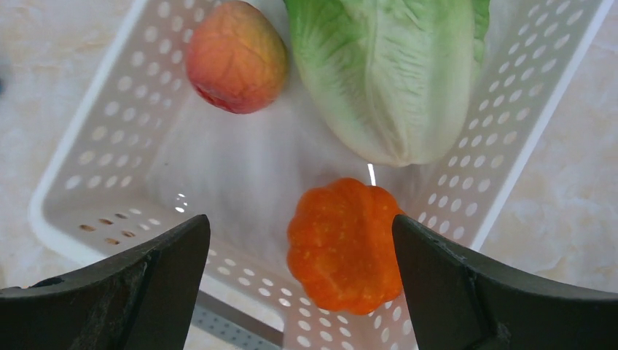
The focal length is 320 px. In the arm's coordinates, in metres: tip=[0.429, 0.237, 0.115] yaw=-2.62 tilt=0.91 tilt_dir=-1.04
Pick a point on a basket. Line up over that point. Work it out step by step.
Basket: pixel (87, 138)
Going straight down, the gripper lands at: (302, 214)
Offset right in the picture ≈ -0.109 m
Offset up in the picture ≈ 0.039 m
Picture right, in the arm's axes = (cos(yaw), sin(yaw)) = (cos(-2.62), sin(-2.62)) = (-0.867, -0.498)
Picture up, in the arm's axes = (-sin(yaw), cos(yaw)) = (0.498, -0.867)
Move = offset right × picture right + offset up × picture up = -0.109 × (-0.867, -0.498) + 0.039 × (0.498, -0.867) = (0.114, 0.020) m
New position = tip + move = (0.429, 0.237) + (0.114, 0.020) = (0.543, 0.257) m
Length of the move = √(0.114² + 0.020²) = 0.116 m
Lined up before moving (within 0.02 m)? 0.116 ≥ 0.02, so no
